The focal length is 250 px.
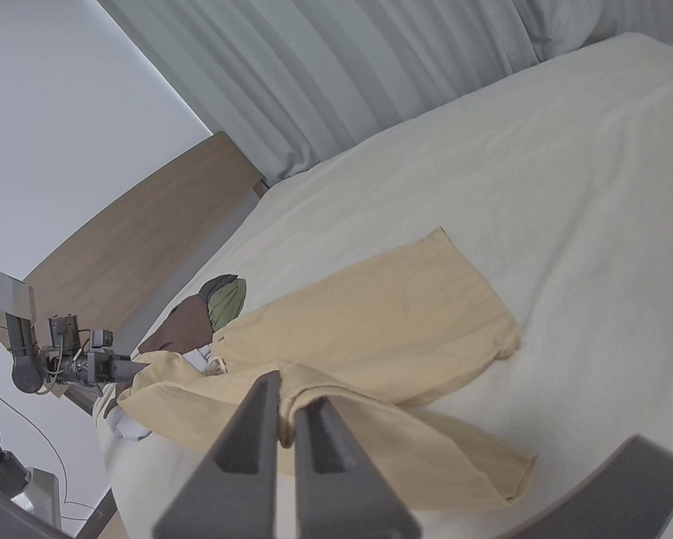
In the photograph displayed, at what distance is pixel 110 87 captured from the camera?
773 mm

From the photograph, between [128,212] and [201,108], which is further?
[201,108]

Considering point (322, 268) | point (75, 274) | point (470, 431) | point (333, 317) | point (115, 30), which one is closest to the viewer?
point (470, 431)

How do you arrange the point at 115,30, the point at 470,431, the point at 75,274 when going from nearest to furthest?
the point at 470,431, the point at 75,274, the point at 115,30

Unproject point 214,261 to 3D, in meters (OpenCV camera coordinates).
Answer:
(-0.495, -0.026, 0.961)

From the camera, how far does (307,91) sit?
1.034m

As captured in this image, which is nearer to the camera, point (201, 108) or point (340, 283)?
point (340, 283)

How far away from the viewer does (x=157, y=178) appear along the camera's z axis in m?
0.953

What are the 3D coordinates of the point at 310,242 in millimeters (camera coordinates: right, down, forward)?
(-62, -64, 618)

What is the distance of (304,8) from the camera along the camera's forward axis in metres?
0.726

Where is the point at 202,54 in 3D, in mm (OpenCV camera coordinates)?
(-635, -1097, 902)

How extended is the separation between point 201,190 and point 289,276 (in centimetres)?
90.3

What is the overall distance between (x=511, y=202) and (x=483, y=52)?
871 mm

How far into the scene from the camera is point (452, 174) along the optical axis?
0.494 metres

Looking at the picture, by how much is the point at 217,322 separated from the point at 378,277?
0.388m

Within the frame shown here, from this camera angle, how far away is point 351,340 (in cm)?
32.1

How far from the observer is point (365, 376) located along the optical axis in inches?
10.10

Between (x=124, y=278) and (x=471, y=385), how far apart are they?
1.116 meters

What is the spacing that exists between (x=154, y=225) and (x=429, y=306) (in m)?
1.118

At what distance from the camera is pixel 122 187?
859mm

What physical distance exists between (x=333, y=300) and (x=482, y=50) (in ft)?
3.613

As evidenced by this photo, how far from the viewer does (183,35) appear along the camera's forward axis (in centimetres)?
82.2

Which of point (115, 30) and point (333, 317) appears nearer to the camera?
point (333, 317)
